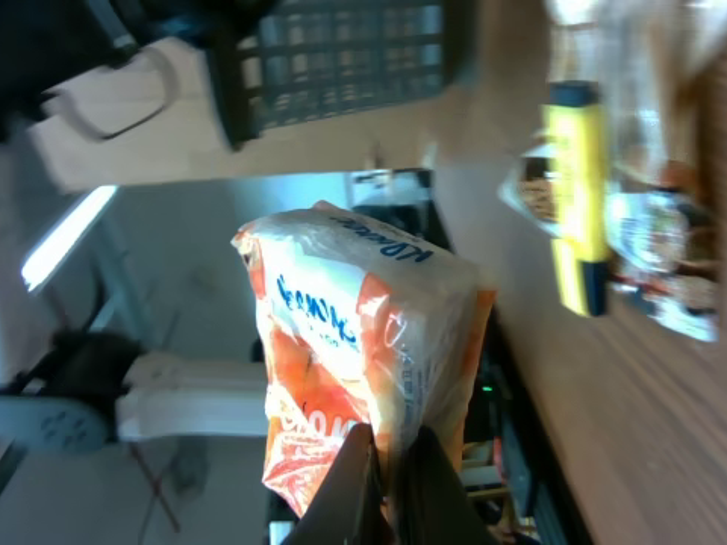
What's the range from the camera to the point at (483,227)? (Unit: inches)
About 21.9 inches from the camera.

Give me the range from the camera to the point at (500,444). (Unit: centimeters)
That's 45.2 centimeters.

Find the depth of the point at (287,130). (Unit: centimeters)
That's 87.1 centimeters.

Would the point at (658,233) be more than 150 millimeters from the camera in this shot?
yes

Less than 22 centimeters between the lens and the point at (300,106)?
no

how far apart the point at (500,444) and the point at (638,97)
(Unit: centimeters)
Close to 35.4 centimeters.

